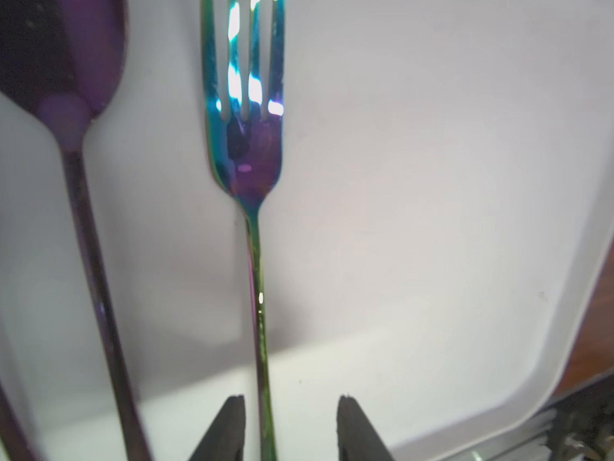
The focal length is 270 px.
<question>How far does the spot at <372, 240> lie from the point of view of this shot? Reply in plain English.</question>
<answer>The photo places the spot at <372, 240> at a depth of 124 mm.</answer>
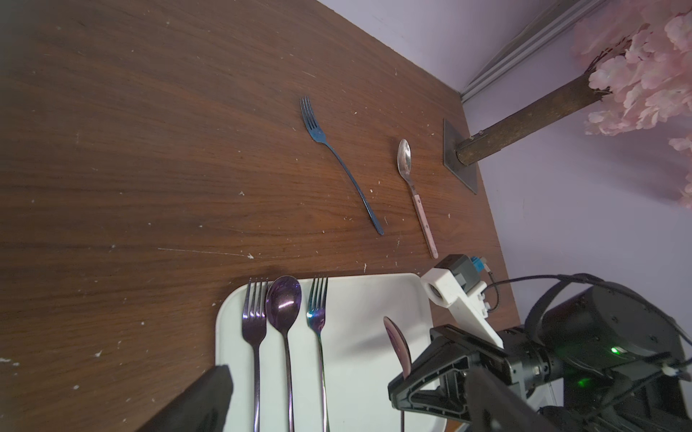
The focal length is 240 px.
<question>How far does the spot at <173, 297> lie from the point of view of this shot? Reply in plain English.</question>
<answer>The photo places the spot at <173, 297> at a depth of 225 mm.</answer>
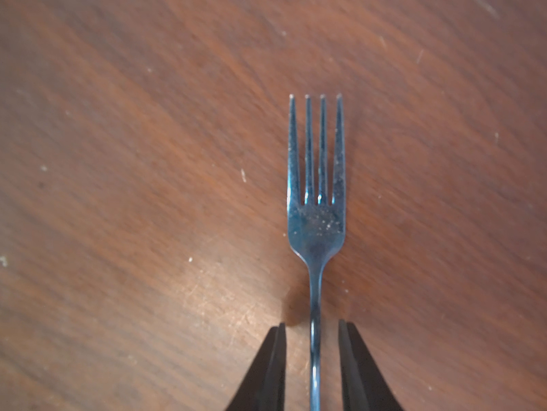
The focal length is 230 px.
<question>How far does the spot at <330, 328> lie from the point of view of this shot? Reply in plain English.</question>
<answer>The photo places the spot at <330, 328> at a depth of 105 mm.</answer>
